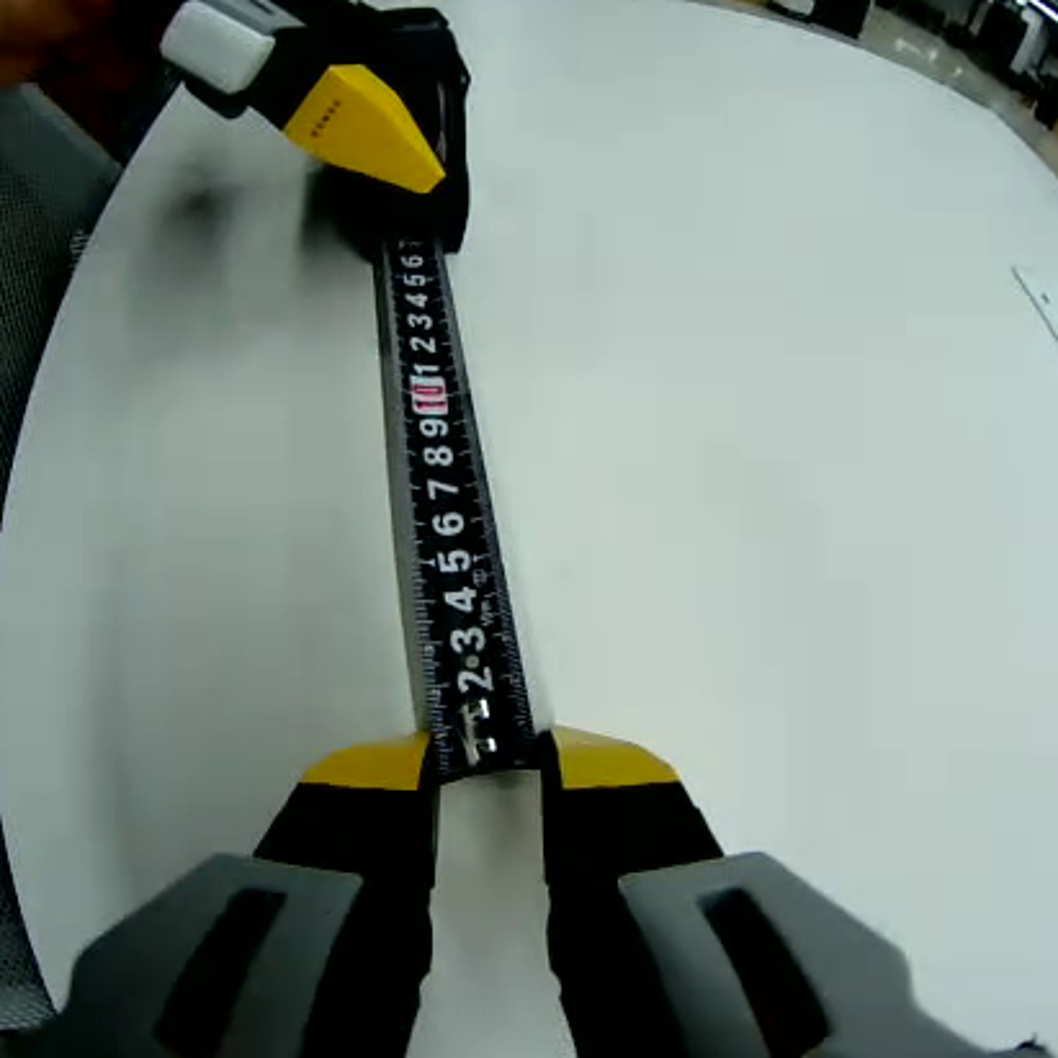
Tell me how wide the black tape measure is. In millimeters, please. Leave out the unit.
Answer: 25
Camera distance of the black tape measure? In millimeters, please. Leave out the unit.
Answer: 127
